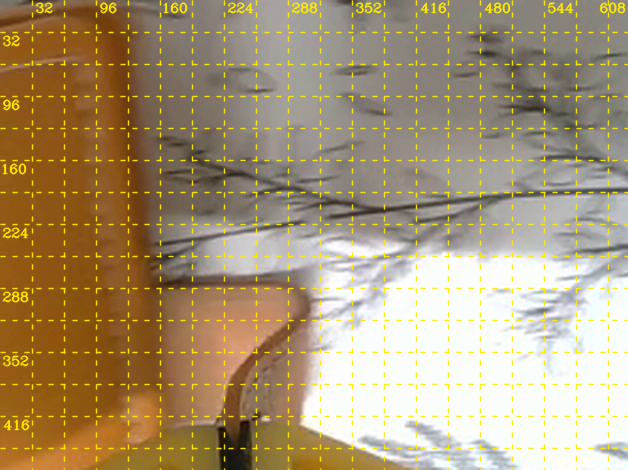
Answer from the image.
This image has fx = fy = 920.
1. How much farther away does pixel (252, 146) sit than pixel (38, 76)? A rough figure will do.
23 mm
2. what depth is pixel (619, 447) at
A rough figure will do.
132 mm
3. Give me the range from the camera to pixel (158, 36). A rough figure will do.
110 mm
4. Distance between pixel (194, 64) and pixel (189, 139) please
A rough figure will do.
10 mm
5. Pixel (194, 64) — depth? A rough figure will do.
111 mm
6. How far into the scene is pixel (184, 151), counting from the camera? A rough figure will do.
117 mm
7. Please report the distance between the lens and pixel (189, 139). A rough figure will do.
116 mm
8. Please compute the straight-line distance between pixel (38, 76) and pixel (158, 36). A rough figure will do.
21 mm
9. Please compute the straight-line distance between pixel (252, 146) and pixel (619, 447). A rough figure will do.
65 mm
